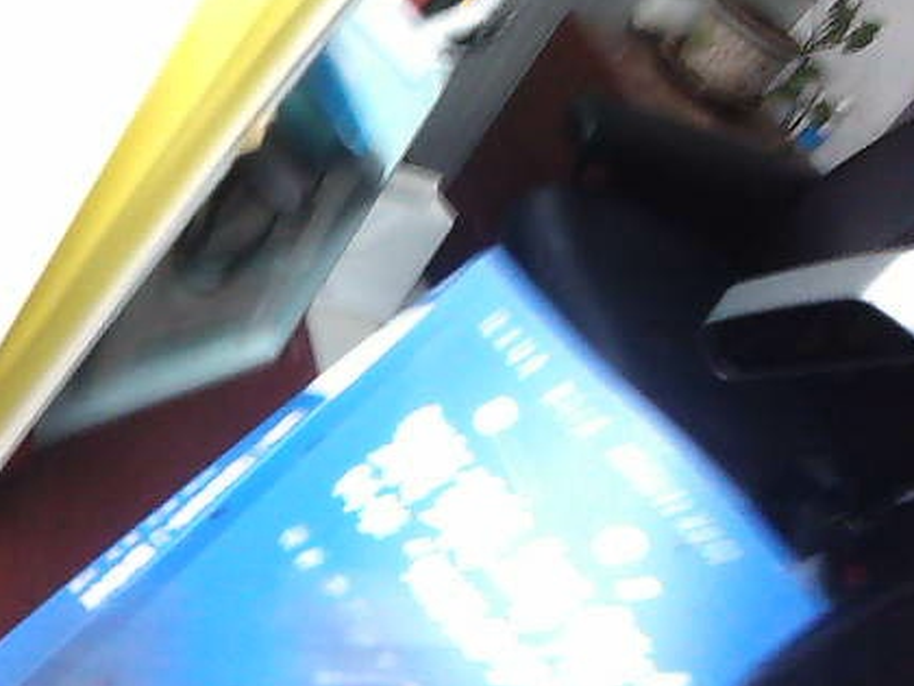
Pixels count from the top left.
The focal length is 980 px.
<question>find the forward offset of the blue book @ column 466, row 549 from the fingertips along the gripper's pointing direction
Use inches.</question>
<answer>Still 4.7 inches.</answer>
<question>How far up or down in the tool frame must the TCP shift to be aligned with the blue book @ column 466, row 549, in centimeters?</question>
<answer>It's 11.4 centimeters down in the gripper's frame.</answer>
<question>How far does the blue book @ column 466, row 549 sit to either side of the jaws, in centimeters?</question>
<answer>Maybe 4.4 centimeters to the right.</answer>
